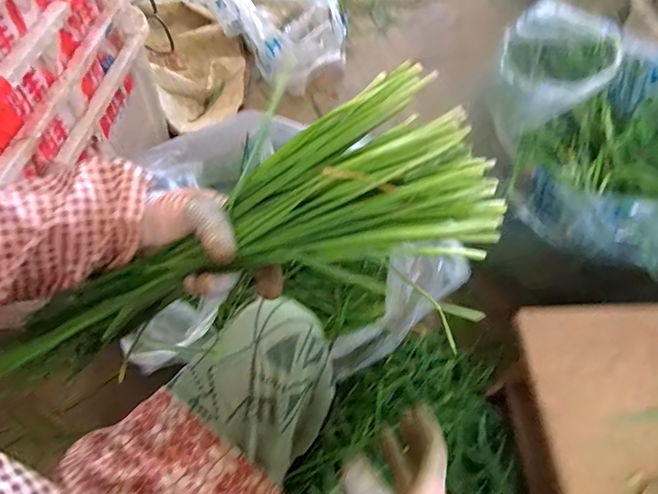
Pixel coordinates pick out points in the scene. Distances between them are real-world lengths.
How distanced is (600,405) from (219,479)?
453mm

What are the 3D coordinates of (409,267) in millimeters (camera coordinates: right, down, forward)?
(153, 39, 790)

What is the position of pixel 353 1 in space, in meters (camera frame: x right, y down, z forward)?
(0.094, -0.928, 1.612)

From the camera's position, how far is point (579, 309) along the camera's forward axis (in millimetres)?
579

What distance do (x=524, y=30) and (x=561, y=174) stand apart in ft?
1.054

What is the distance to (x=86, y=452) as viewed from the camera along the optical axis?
425 mm

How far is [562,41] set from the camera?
0.760 m

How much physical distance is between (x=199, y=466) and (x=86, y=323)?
0.186 m

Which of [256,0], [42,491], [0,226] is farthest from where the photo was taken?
[256,0]

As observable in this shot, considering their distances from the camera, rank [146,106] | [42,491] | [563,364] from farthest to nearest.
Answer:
[146,106], [563,364], [42,491]

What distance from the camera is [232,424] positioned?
16.99 inches

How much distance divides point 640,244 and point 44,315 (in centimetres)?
80.6

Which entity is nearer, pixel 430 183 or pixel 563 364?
pixel 430 183

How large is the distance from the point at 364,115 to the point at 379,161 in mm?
43

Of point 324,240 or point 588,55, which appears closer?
point 324,240

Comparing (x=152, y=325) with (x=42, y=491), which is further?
(x=152, y=325)

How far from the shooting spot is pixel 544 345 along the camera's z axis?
54.5cm

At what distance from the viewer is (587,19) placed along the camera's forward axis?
28.88 inches

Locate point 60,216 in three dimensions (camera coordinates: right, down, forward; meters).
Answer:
(-0.194, -0.022, 0.312)

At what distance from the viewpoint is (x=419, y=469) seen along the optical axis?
33.5 cm

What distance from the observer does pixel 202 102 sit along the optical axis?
1.276m

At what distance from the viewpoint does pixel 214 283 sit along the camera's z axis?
324 millimetres

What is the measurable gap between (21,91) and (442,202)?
65.2 cm
